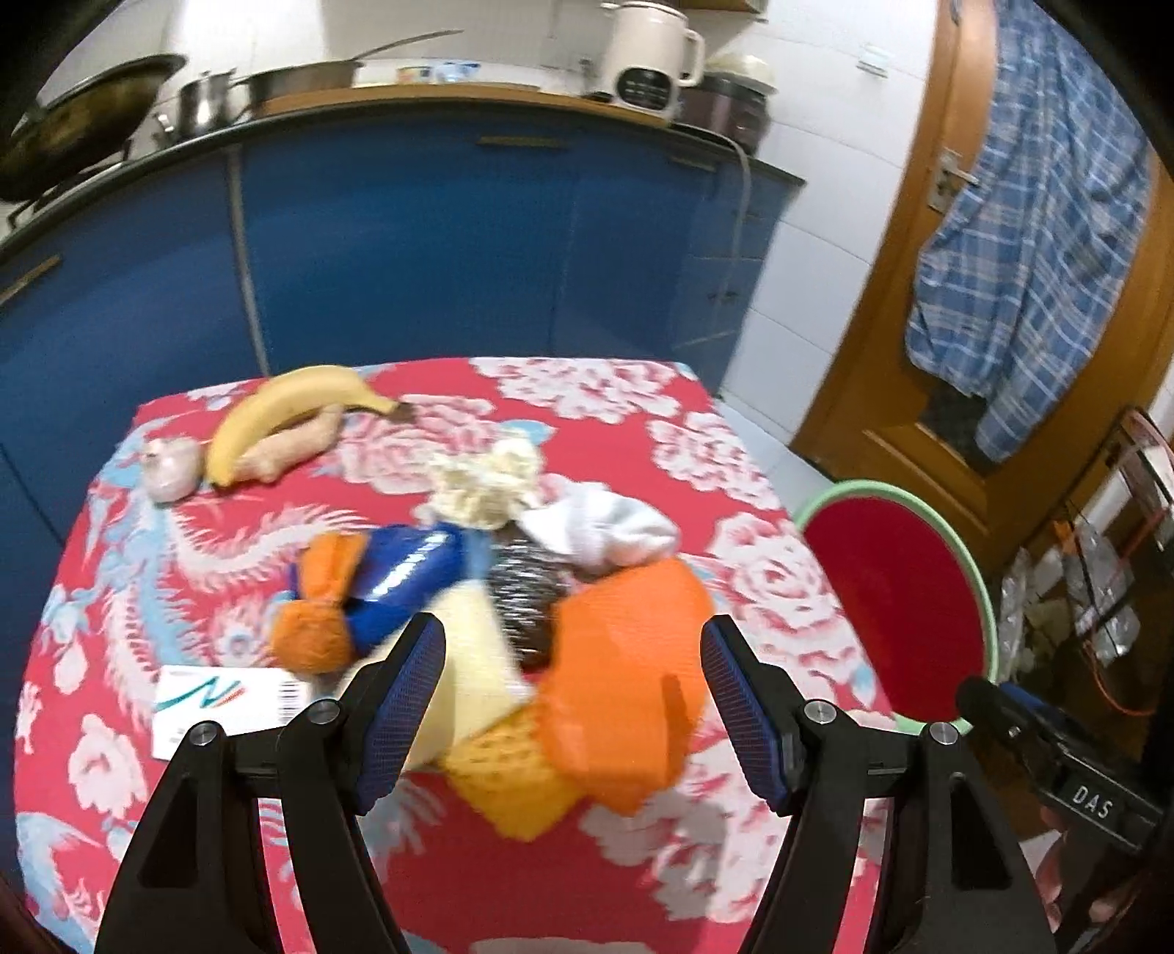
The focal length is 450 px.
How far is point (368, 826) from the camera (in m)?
0.139
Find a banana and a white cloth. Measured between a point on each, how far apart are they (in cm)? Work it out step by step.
Banana: at (291, 395), depth ≈ 28.3 cm
White cloth: at (601, 531), depth ≈ 22.0 cm
Offset across the image ≈ 24.3 cm
Depth offset = 28.3 − 22.0 = 6.3 cm
Total distance = √(offset across the image² + depth offset²) = √(24.3² + 6.3²) = 25.1 cm
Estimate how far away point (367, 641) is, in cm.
17.9
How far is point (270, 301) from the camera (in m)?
0.391
